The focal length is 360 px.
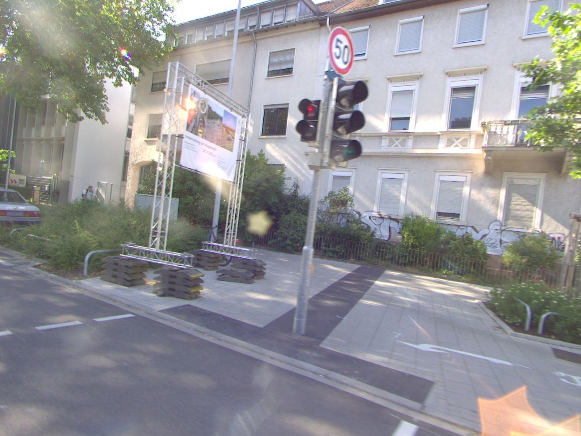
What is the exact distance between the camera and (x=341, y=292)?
8.16 metres

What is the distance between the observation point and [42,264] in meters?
8.02

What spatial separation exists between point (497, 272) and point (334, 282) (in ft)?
27.1

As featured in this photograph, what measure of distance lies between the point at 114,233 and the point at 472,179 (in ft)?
43.4

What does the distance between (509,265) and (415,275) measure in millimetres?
3348

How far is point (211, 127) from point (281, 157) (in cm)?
1219

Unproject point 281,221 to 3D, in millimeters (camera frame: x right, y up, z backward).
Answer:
(-356, -150, -14734)

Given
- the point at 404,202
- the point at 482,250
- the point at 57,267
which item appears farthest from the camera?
the point at 404,202

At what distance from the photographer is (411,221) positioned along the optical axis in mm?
14524

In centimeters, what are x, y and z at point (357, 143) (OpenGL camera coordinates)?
(89, 94, -471)

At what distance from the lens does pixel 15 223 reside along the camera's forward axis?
1144 cm

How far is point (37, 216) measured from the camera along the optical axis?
1193 cm

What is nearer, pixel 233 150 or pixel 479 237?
pixel 233 150

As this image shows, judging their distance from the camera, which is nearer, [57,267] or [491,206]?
[57,267]

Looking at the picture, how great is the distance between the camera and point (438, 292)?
951 cm

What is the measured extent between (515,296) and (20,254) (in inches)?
456

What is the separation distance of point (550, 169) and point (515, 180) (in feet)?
3.88

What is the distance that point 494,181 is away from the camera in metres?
14.1

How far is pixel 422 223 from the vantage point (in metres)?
14.2

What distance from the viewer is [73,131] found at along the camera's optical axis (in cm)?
3141

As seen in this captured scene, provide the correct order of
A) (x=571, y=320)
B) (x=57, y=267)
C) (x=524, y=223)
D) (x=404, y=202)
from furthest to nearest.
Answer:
(x=404, y=202) → (x=524, y=223) → (x=57, y=267) → (x=571, y=320)

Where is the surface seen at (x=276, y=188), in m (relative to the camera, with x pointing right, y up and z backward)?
(-0.56, 1.17, -14.97)

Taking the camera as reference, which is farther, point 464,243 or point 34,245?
point 464,243
